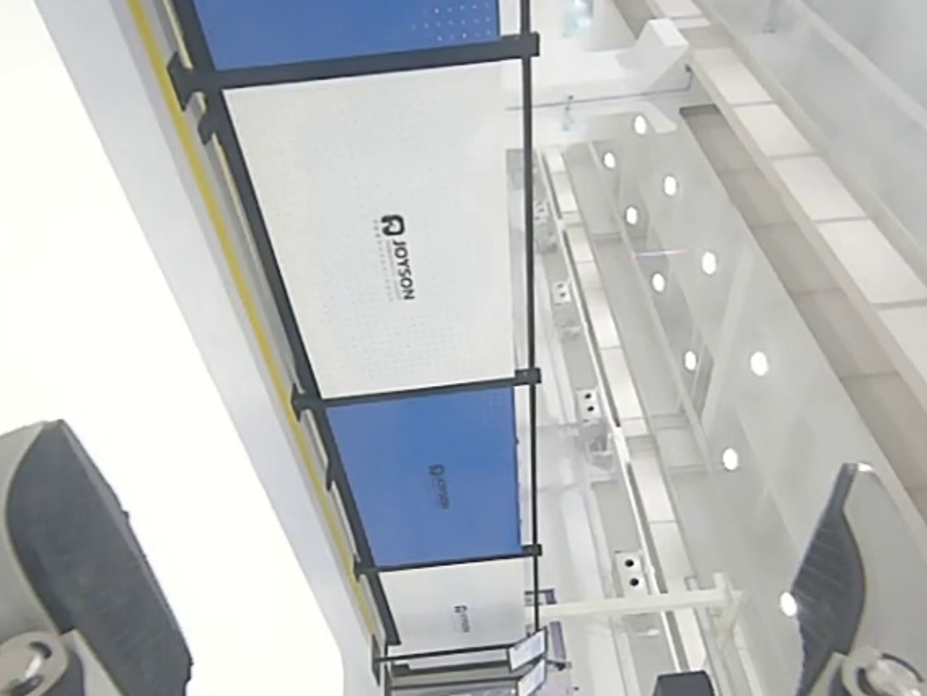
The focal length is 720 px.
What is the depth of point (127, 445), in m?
0.45
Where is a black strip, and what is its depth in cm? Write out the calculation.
Location: (502, 49)
Edge pixels: (192, 84), (540, 44)
Apparent size = √((540 − 192)² + (84 − 44)²) = 350 px
Real size ≈ 108.6 cm
Depth = focal length × real size / apparent size = 720 × 108.6 / 350 = 223.4 cm
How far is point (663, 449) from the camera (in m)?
6.62
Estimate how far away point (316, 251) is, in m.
2.70
